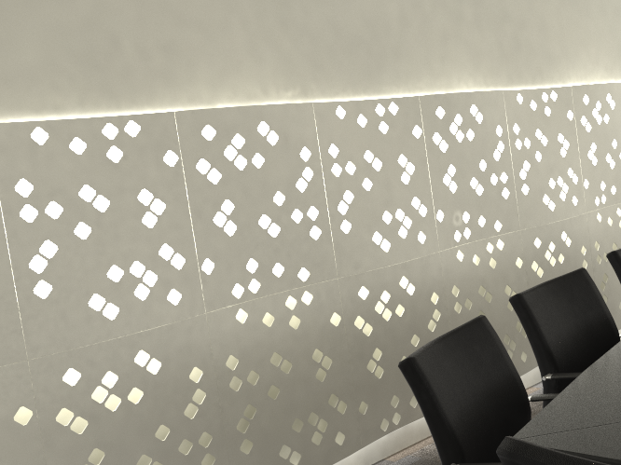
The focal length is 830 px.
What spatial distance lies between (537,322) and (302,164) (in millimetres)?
1116

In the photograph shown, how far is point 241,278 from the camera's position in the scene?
2.78m

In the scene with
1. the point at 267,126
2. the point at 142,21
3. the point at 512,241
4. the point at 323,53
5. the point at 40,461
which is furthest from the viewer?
the point at 512,241

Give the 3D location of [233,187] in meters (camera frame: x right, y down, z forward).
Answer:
(-0.26, -0.15, 2.76)

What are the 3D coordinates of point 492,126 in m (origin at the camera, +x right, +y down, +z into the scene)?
(0.82, -0.48, 3.72)

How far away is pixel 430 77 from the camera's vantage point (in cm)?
355

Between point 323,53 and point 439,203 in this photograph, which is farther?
point 439,203

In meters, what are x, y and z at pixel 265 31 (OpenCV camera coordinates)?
(-0.16, -0.72, 2.96)

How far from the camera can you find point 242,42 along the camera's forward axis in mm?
2893

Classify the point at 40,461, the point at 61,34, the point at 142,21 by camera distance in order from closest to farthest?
the point at 40,461 → the point at 61,34 → the point at 142,21

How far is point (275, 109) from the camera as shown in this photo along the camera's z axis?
287 cm

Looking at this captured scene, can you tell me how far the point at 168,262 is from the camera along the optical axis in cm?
257

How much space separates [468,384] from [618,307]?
288 centimetres

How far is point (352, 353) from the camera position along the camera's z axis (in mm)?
3090

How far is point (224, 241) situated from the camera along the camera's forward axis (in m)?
2.73

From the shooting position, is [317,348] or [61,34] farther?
[317,348]

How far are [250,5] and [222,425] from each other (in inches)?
57.1

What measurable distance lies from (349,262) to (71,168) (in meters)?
1.13

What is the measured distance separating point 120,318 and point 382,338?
1138 mm

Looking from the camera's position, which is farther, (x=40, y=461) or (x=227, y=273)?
(x=227, y=273)

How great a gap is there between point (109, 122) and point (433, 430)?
4.60 feet

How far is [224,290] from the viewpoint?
2.73 metres

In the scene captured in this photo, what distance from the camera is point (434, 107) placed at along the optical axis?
3456 millimetres
